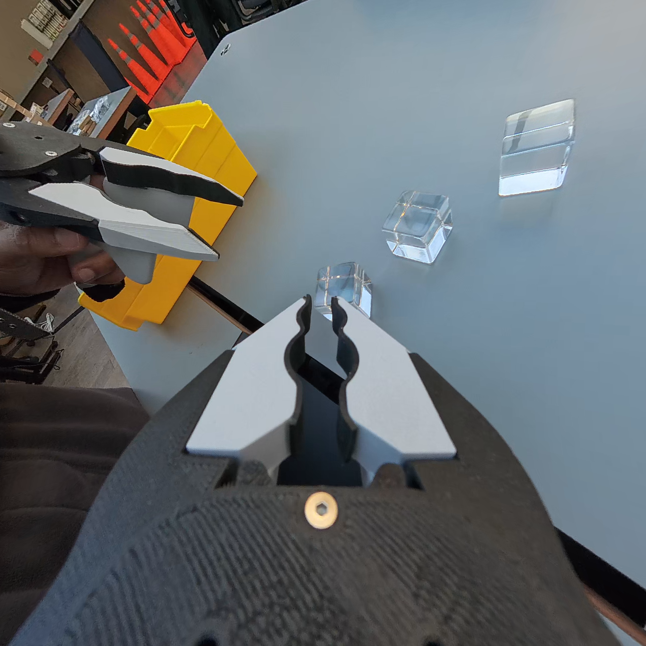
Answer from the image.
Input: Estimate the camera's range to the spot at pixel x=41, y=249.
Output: Approximately 17.3 cm.
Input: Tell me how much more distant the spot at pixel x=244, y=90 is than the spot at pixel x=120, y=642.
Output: Approximately 50.6 cm.
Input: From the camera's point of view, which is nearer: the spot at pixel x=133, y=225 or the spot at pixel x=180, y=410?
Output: The spot at pixel x=180, y=410.
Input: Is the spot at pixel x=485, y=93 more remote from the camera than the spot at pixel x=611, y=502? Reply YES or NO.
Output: YES.
